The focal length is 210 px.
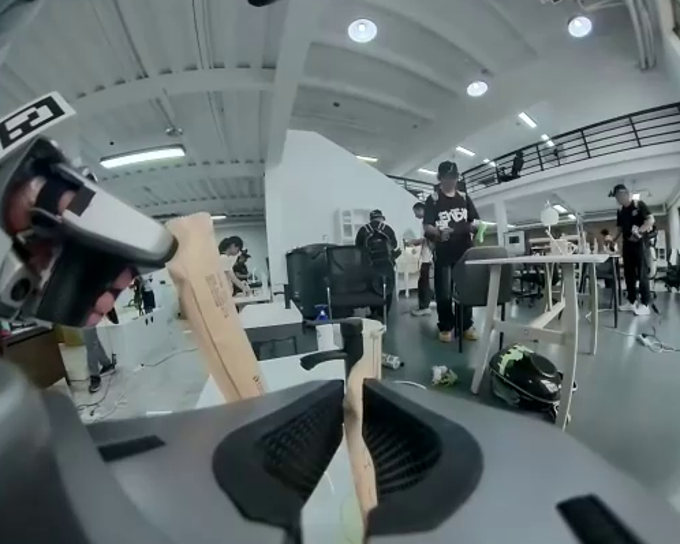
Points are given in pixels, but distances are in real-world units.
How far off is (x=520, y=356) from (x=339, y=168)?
13.216 ft

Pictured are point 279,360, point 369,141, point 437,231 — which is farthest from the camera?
point 369,141

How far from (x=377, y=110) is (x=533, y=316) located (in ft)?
21.214

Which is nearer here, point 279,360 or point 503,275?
point 279,360

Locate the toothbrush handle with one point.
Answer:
[359, 449]

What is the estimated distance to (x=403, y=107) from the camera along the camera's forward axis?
505.9 cm

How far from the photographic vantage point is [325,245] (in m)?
2.617

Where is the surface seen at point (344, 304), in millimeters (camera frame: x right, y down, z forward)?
(39, 273, 1742)

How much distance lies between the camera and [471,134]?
4712 millimetres

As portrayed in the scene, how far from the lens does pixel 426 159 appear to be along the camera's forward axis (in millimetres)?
6337

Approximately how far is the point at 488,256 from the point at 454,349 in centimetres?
79.0

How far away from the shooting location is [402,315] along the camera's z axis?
106.19 inches

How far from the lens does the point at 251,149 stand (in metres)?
2.728

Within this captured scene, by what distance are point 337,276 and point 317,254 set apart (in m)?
0.473

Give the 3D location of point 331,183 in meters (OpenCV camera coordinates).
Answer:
(-0.179, -1.668, 3.769)

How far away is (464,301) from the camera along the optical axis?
126.4cm

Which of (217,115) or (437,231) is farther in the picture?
(217,115)

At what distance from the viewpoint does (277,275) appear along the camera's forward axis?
9.501ft
